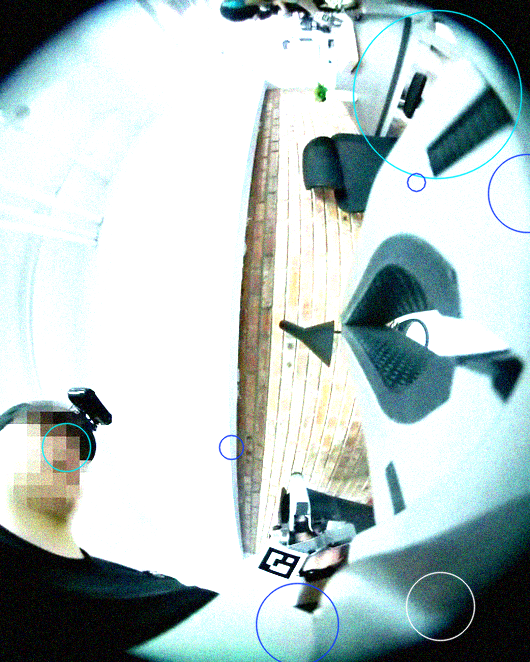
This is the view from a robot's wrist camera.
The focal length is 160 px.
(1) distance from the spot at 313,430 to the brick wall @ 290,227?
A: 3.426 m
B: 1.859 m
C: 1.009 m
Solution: C
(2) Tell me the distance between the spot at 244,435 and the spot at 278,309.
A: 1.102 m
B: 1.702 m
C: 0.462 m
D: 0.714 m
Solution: D
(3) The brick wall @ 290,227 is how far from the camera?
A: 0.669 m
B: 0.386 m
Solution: A
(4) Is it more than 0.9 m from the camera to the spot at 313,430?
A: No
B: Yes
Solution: A
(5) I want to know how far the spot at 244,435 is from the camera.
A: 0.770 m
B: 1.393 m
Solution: A
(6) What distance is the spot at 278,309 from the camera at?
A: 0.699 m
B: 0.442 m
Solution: A
